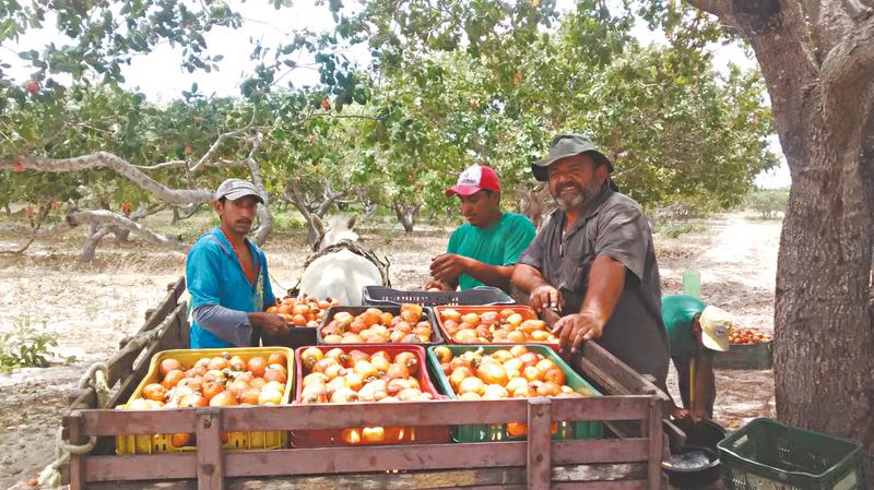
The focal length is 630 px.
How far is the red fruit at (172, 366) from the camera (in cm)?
247.7
